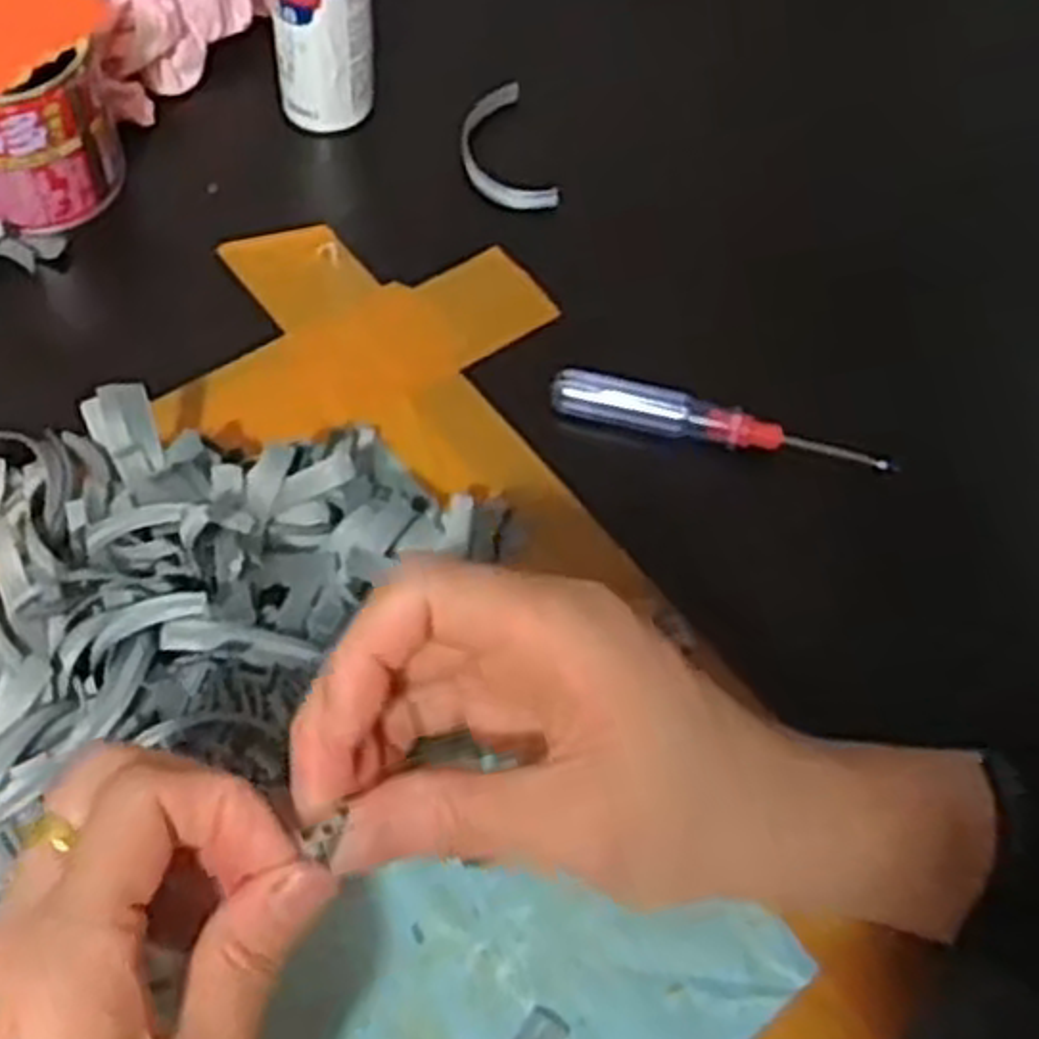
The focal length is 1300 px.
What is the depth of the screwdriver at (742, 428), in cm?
46.9
